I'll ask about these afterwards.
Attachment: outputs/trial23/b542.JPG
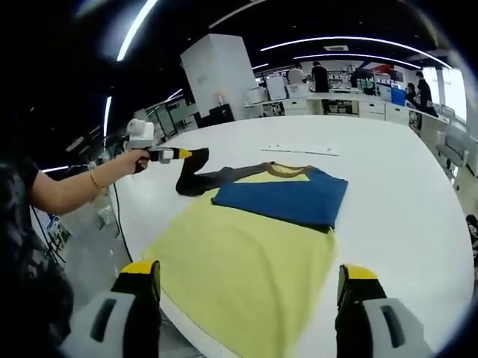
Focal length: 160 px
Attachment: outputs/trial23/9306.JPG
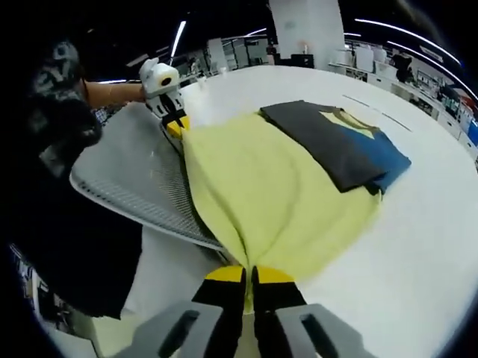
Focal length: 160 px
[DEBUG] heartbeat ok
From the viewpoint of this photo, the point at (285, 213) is one hundred fifty-seven millimetres away.
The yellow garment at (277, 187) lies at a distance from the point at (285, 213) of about forty millimetres.
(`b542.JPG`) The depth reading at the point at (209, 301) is one hundred ninety-six millimetres.
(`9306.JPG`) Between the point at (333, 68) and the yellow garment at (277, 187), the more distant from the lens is the point at (333, 68).
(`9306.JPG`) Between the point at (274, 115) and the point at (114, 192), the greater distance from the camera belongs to the point at (274, 115).
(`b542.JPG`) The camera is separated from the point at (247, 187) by four hundred nine millimetres.
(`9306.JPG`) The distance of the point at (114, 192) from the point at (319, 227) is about one hundred eighty-seven millimetres.
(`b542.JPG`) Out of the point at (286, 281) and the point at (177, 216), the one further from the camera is the point at (177, 216).
